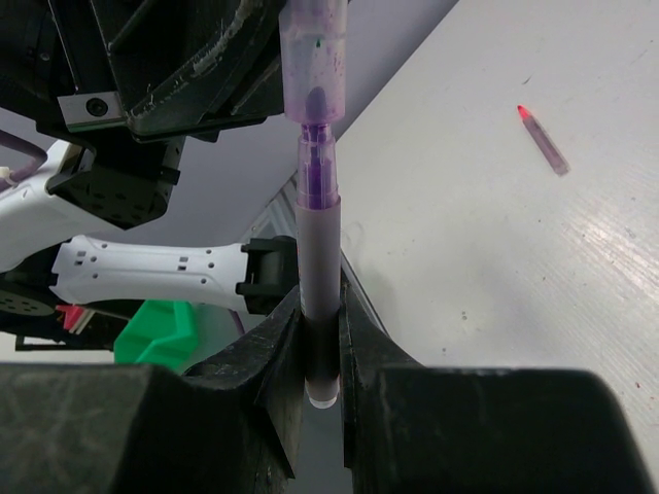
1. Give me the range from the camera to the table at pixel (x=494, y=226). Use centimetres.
Estimated at 42.7 centimetres.
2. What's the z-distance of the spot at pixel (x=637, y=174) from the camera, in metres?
It's about 0.350 metres away.
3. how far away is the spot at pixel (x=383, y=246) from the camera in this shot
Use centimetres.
The camera is 52.7 centimetres from the spot at pixel (x=383, y=246).
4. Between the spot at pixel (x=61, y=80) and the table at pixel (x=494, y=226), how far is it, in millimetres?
About 385 millimetres.
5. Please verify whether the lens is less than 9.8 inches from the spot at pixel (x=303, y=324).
yes
